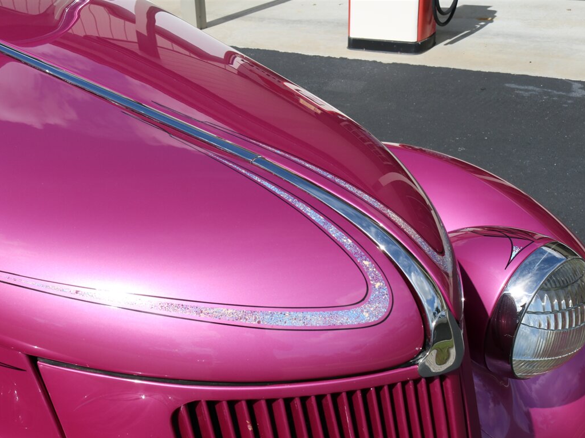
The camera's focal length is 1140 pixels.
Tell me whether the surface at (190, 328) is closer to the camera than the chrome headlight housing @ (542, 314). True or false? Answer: True
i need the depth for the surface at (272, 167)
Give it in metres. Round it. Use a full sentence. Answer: From where the picture was taken, the surface at (272, 167) is about 1.67 m away.
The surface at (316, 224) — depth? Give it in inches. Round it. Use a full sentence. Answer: Along the camera's viewing axis, the surface at (316, 224) is 63 in out.
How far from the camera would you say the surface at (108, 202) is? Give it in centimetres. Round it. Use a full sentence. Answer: The distance from the camera to the surface at (108, 202) is 156 cm.
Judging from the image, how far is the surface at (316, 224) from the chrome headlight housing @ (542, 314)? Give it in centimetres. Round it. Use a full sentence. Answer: The straight-line distance between the surface at (316, 224) and the chrome headlight housing @ (542, 314) is 44 cm.
